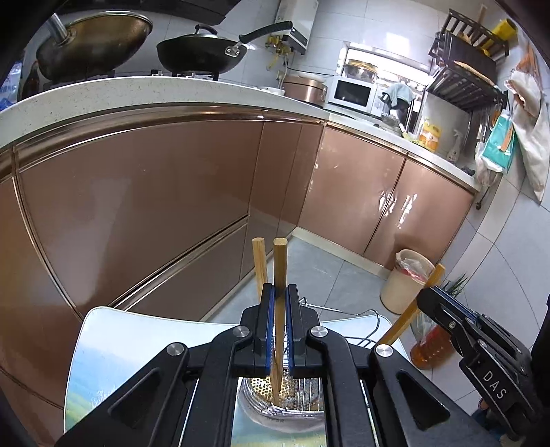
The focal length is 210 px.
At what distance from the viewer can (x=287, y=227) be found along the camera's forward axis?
1157mm

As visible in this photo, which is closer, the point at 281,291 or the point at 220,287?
the point at 281,291

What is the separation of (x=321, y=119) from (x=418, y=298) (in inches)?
37.92

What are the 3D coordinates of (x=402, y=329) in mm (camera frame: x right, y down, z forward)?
(101, 78, 140)

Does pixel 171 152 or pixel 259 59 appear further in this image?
pixel 259 59

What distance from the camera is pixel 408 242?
3.351 feet

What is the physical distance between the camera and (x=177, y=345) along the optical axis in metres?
0.07

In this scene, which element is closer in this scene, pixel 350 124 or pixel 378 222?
pixel 350 124

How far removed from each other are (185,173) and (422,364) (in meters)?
1.18

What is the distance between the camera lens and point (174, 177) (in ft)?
1.15

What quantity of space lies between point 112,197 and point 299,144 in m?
0.71

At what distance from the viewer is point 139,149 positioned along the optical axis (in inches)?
9.94

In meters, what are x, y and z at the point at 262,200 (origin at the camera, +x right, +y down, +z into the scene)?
(-0.060, -0.118, 0.732)

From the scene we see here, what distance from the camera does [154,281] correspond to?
39.6 centimetres

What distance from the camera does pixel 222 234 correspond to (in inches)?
23.31

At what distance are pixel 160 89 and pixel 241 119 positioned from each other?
0.23 m

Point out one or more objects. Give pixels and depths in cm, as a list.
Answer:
- chopstick [280,275]: 11.5 cm
- perforated holder [292,395]: 21.9 cm

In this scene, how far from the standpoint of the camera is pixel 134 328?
256mm
